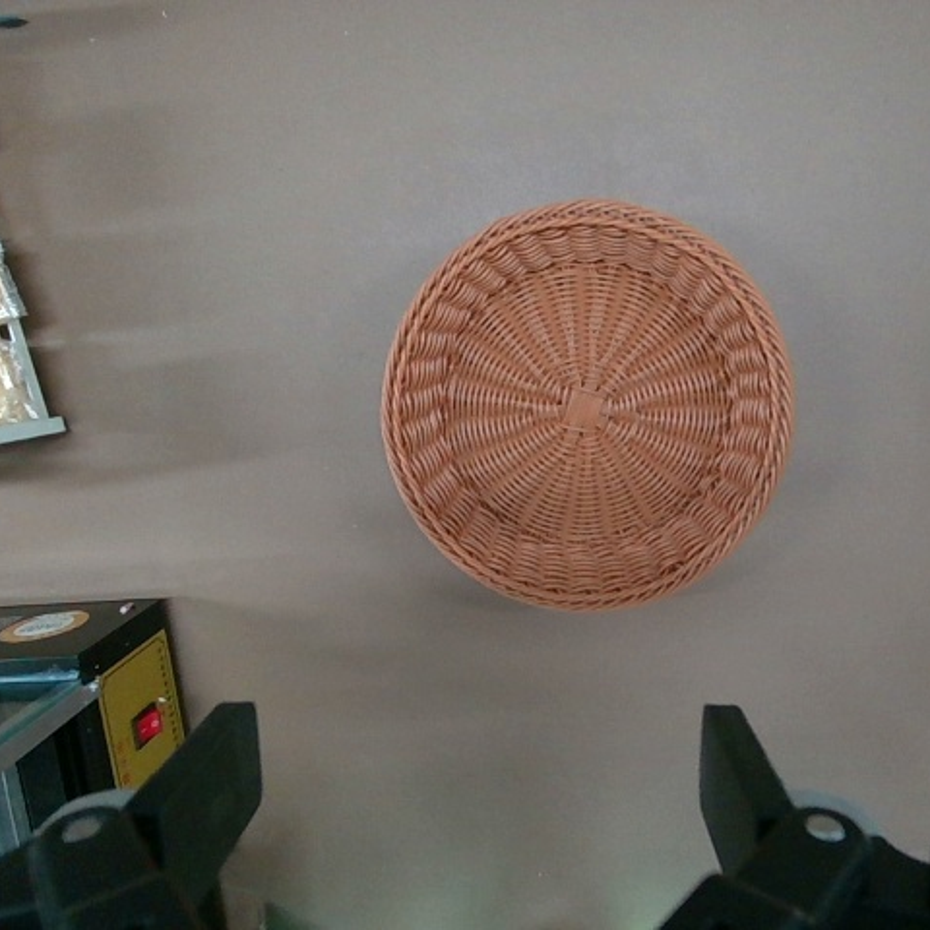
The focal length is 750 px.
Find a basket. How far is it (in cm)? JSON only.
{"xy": [586, 398], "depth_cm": 57.5}
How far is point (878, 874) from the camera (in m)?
0.100
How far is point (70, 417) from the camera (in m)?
0.609
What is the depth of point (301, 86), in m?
0.555
